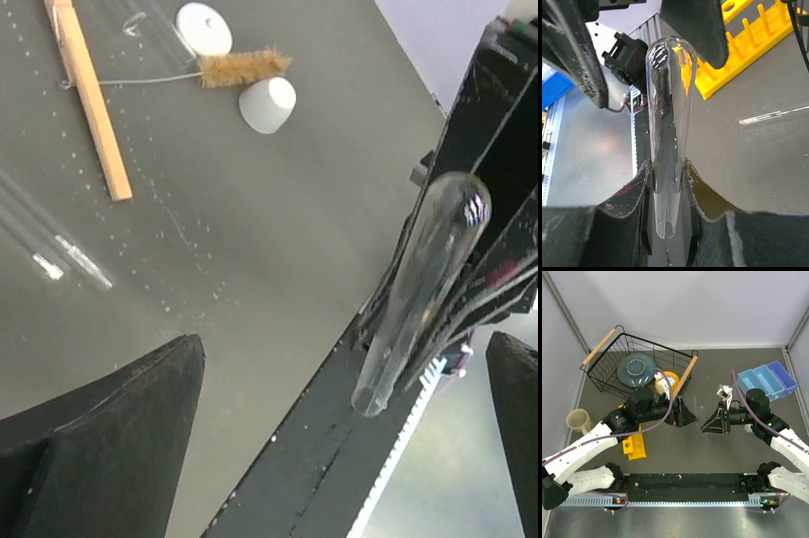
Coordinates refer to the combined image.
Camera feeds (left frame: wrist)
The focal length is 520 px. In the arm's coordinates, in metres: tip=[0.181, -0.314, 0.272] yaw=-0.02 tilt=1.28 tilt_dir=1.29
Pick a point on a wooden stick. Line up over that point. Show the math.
Wooden stick: at (83, 83)
Where the gripper would land: (92, 400)
Offset right in the image ≈ -0.043 m
Offset up in the image ≈ 0.212 m
Image right, in the arm's axes = (cos(yaw), sin(yaw)) = (cos(-0.02), sin(-0.02)) = (1.000, -0.020)
Image up, in the arm's axes = (-sin(yaw), cos(yaw)) = (0.020, 1.000)
Move = offset right * image right + offset up * image up = -0.043 * (1.000, -0.020) + 0.212 * (0.020, 1.000) = (-0.039, 0.213) m
New position = tip + move = (0.181, -0.314) + (-0.039, 0.213) = (0.142, -0.101) m
Distance to move = sqrt((-0.039)^2 + 0.213^2) = 0.217 m
Already lined up (within 0.02 m)? 0.217 >= 0.02, so no
